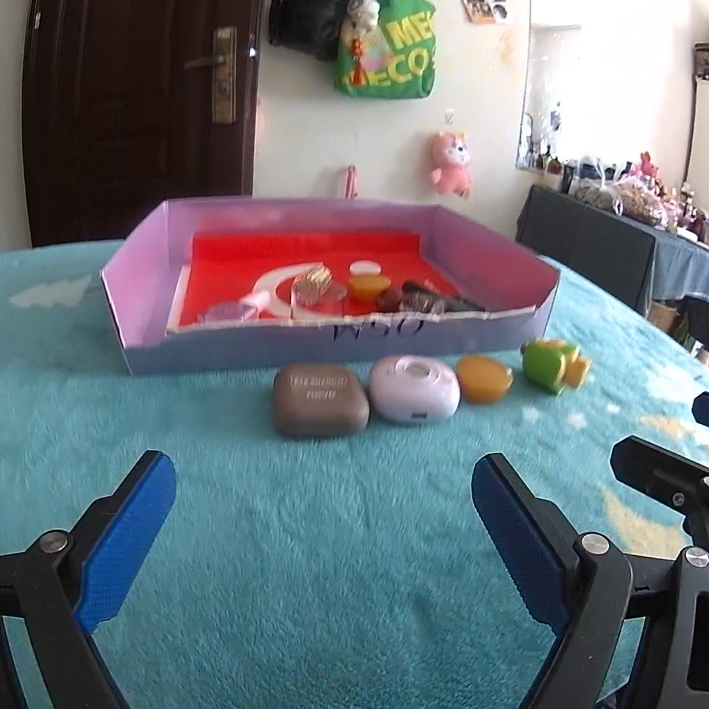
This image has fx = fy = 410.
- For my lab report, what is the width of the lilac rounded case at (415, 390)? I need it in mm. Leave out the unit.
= 50
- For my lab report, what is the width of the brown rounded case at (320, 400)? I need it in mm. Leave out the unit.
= 49
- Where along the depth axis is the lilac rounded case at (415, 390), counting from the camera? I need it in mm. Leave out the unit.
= 209
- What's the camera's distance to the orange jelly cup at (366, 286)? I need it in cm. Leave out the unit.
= 34.2
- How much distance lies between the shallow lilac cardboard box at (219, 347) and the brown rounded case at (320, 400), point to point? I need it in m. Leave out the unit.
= 0.068
